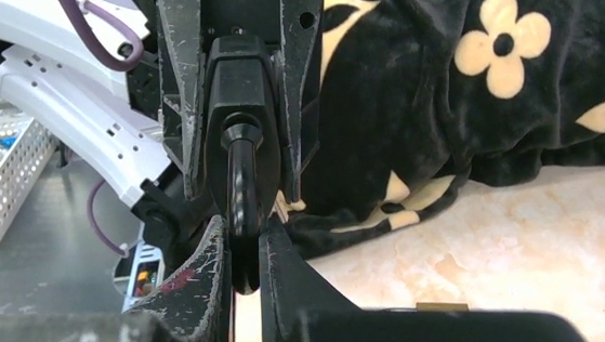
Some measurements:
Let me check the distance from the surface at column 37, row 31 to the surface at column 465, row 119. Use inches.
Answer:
17.4
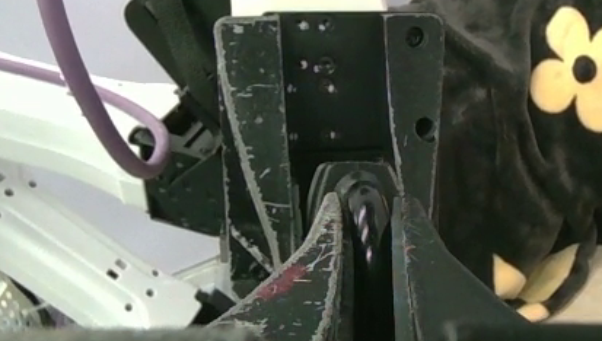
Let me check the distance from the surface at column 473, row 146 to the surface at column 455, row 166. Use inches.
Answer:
0.9
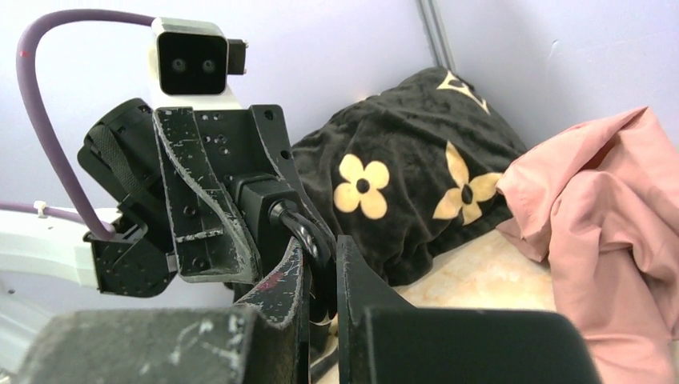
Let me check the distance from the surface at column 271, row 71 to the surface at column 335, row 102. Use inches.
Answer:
5.9
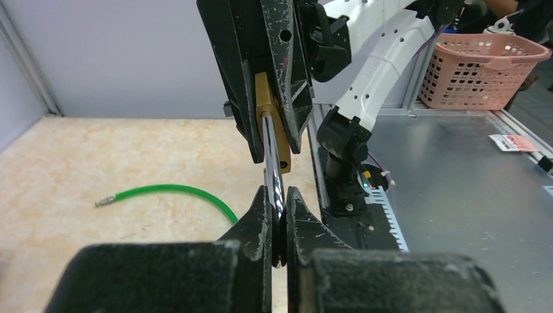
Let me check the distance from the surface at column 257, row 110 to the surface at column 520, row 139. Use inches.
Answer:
32.1
